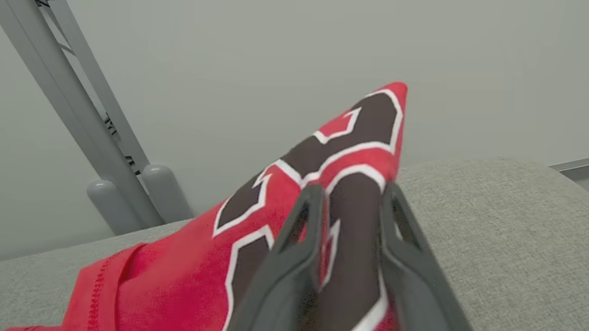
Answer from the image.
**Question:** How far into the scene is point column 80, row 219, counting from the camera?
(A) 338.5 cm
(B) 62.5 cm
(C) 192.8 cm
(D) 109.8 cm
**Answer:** B

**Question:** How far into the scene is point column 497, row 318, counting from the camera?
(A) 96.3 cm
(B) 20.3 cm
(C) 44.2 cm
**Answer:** B

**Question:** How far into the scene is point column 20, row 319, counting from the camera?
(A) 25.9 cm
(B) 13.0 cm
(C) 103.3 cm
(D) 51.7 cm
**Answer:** A

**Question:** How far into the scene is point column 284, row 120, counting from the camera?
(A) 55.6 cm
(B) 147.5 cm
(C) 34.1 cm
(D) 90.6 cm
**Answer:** A

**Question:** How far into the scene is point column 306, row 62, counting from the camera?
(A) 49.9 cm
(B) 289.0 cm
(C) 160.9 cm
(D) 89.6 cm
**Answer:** A

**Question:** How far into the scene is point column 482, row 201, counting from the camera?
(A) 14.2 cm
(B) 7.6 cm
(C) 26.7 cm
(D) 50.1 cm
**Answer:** C

